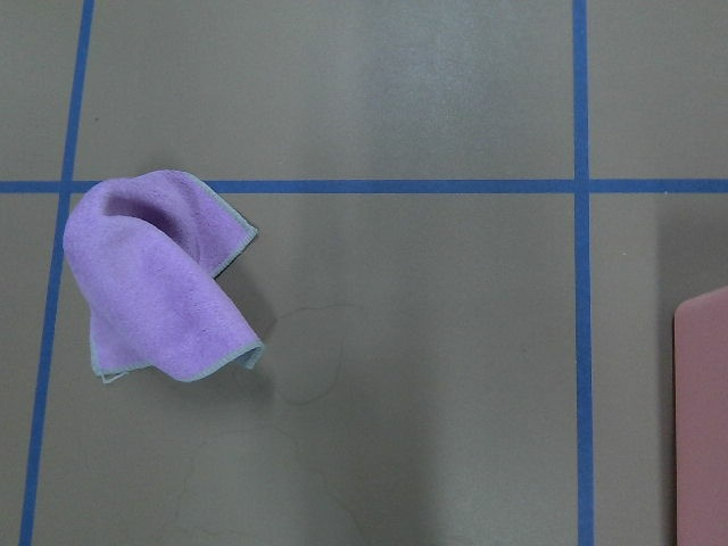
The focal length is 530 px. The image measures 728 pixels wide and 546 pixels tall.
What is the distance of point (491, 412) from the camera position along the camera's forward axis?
36.1 centimetres

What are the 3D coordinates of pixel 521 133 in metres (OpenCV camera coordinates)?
(0.114, -0.100, 0.383)

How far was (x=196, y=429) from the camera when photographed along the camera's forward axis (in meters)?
0.386

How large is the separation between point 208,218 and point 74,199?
0.117m

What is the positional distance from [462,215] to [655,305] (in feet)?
0.472

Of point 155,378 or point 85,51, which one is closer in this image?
point 155,378

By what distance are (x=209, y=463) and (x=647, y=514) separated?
0.983ft

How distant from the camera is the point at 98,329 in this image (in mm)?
398

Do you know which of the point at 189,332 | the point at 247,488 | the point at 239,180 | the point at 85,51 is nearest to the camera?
the point at 189,332

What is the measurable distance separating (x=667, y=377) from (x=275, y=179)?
309 millimetres

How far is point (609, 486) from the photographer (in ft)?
1.134

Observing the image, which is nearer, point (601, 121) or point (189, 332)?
point (189, 332)

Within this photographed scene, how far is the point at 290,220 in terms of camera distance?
39.7 centimetres

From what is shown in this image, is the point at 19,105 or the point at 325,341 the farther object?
the point at 19,105

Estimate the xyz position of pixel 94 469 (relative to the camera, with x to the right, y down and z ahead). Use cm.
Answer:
(-20.2, 14.8, 39.2)

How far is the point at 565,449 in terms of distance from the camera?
35.2 centimetres

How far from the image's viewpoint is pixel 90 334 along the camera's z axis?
15.77 inches

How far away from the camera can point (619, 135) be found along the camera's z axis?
37.4 cm

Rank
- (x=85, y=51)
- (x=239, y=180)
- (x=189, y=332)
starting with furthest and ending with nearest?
1. (x=85, y=51)
2. (x=239, y=180)
3. (x=189, y=332)

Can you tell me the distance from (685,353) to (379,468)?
0.696 ft

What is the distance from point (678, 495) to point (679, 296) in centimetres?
12.8

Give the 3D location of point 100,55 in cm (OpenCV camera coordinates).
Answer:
(-22.0, -18.0, 43.6)

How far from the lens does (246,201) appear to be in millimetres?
404
